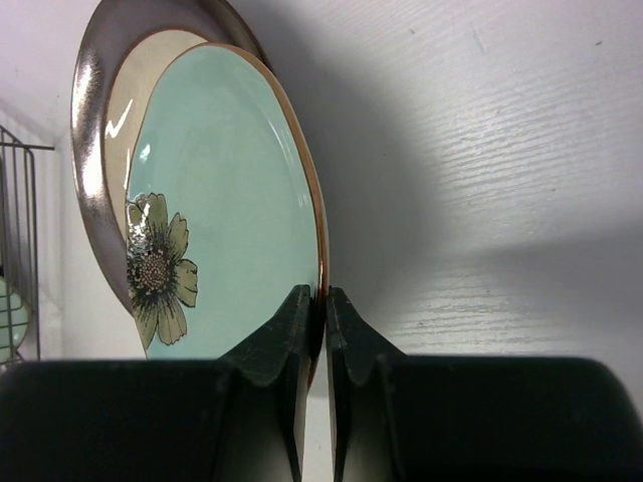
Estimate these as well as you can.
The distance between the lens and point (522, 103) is 145 mm.
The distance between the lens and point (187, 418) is 34 mm.
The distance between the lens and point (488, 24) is 146 mm.
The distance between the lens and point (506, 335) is 164 mm.
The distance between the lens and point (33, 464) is 29 mm.
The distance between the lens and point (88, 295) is 401 mm.
